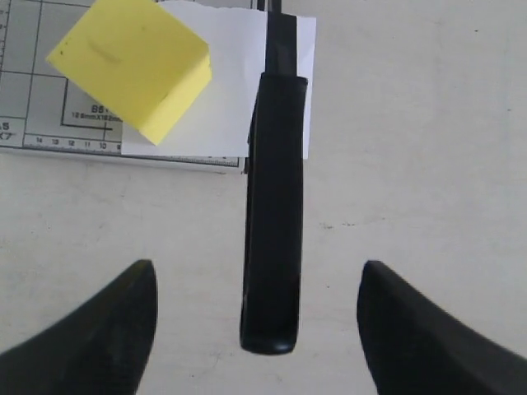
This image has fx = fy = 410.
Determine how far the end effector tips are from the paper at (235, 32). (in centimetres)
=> 21.0 centimetres, roughly.
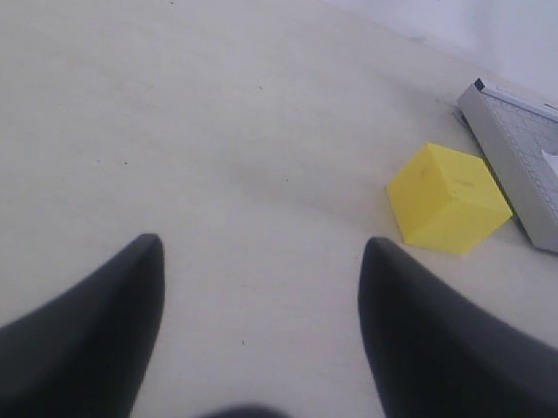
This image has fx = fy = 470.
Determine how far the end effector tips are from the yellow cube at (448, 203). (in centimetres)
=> 26.8 centimetres, roughly.
